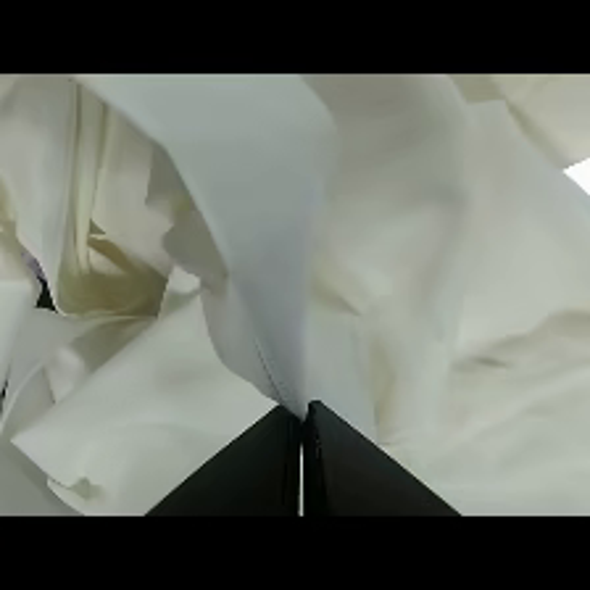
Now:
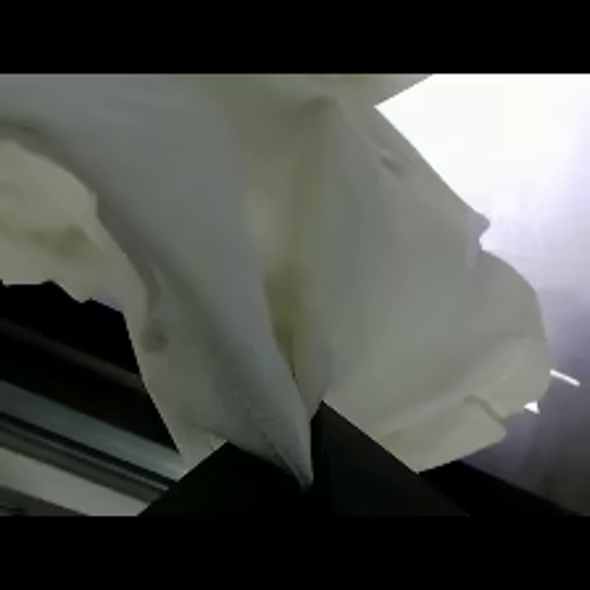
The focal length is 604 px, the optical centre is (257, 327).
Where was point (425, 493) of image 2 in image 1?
on the gripper
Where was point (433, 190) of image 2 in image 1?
out of view
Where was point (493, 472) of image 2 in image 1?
out of view
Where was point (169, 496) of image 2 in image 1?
on the gripper
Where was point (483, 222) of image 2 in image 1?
out of view
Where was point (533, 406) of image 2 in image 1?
out of view
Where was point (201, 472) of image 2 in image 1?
on the gripper
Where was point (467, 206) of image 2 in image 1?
out of view
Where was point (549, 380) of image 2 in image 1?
out of view
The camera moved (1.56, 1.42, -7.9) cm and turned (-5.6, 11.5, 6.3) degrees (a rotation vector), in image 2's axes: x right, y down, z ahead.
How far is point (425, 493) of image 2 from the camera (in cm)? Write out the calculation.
Match in image 1: it moves with the camera, so can't triangulate
Depth by eye ~ 10.9 cm
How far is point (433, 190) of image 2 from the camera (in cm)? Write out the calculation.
Match in image 1: out of view, so can't triangulate
Depth by eye ~ 35.0 cm
